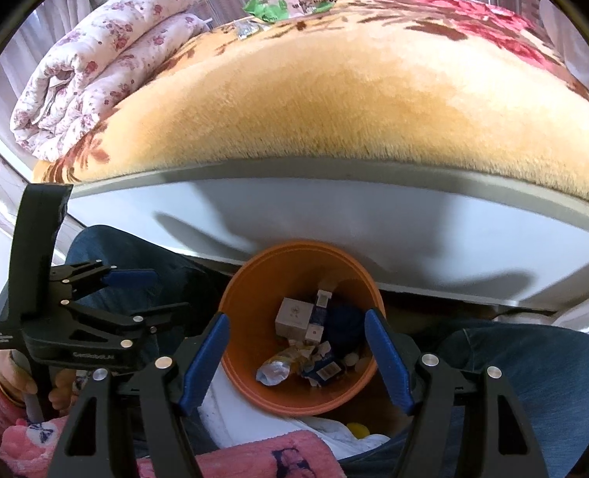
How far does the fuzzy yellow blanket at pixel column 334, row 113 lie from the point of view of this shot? Roughly 4.8 inches
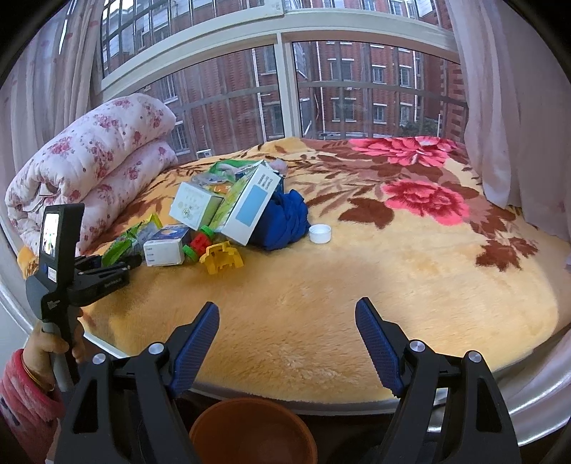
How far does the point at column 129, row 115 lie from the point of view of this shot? Roughly 16.9 inches
